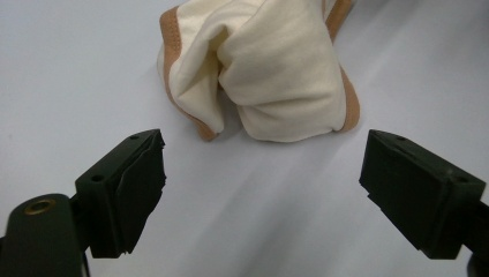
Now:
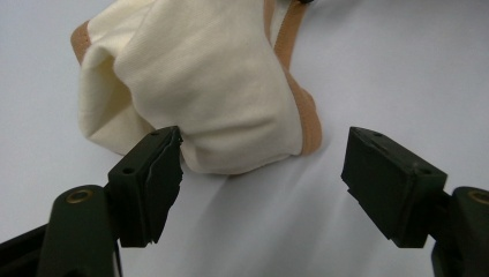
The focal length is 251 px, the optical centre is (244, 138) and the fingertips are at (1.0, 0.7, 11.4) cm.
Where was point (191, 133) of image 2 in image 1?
[268, 101]
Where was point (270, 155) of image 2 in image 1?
[320, 126]
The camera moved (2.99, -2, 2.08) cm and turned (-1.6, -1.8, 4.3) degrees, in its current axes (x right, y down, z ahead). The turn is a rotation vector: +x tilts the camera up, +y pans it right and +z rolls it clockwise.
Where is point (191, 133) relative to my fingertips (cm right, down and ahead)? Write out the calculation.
Same point in image 1: (268, 101)
Lens distortion: small
With the camera's turn undone = (268, 101) rotated by (1.6, 1.8, -4.3) degrees = (273, 92)
Disparity in x = 273 - 191 = 82 px
Pixels from centre = 273 - 244 = 29 px
Depth = (focal length · move right - pixels from centre · move ahead) / disparity = (251 · 2.99 - 29 · 2.08) / 82 = (750.49 - 60.32) / 82 = 690.17 / 82 = 8.4 cm
Right of the camera = (x - centre x) · depth / focal length = (191 - 244) · 8.4 / 251 = -1.8 cm
Down from the camera = (y - centre y) · depth / focal length = (133 - 138) · 8.4 / 251 = -0.2 cm
Offset = (right, down, depth) - fingertips = (-1.8, -0.2, 8.4) - (1.0, 0.7, 11.4) = (-2.8, -0.9, -3.0) cm
If I closed now, would that point be between the fingertips? maybe
